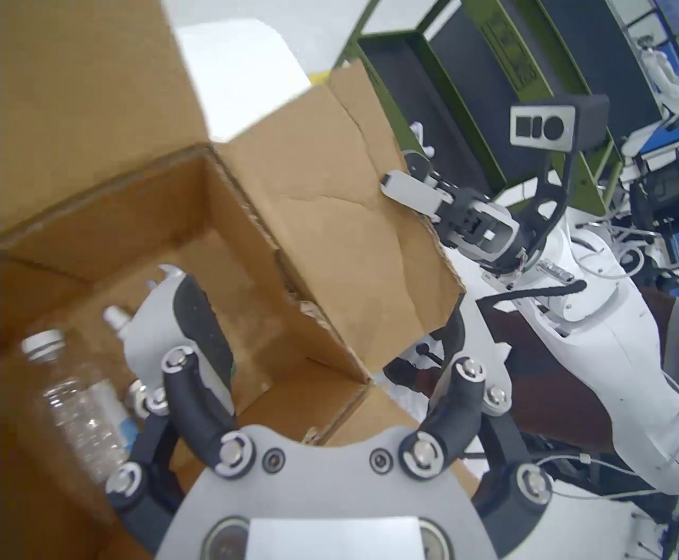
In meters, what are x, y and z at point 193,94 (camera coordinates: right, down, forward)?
(-0.096, -0.131, 0.168)

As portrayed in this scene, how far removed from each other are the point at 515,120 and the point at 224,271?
1.111ft

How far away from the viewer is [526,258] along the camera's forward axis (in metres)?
0.225

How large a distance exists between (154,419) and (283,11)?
1.745 metres

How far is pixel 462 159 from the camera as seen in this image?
902 millimetres

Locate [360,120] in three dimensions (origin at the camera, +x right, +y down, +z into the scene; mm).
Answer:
(23, -128, 195)

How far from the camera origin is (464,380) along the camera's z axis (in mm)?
80

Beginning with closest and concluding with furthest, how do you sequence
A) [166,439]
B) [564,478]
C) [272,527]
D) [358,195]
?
1. [272,527]
2. [166,439]
3. [358,195]
4. [564,478]

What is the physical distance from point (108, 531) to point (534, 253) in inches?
18.64

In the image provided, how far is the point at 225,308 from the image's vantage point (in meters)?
0.317

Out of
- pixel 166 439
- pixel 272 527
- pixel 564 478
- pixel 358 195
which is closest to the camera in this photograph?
pixel 272 527

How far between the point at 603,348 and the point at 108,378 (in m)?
0.540

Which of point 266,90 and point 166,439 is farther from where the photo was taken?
point 266,90

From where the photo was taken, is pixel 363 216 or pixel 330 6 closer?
pixel 363 216

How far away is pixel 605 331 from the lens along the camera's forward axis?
0.250 meters

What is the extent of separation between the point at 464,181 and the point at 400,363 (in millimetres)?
780

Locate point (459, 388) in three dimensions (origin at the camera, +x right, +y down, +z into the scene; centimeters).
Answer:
(4.0, 3.3, 7.9)

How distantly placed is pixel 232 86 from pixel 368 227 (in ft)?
1.099

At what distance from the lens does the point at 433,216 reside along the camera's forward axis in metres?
0.200

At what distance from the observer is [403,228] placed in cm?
22.5

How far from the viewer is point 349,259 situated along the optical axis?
0.220m

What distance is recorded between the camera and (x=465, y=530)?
47 mm

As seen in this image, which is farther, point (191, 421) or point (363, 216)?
point (363, 216)
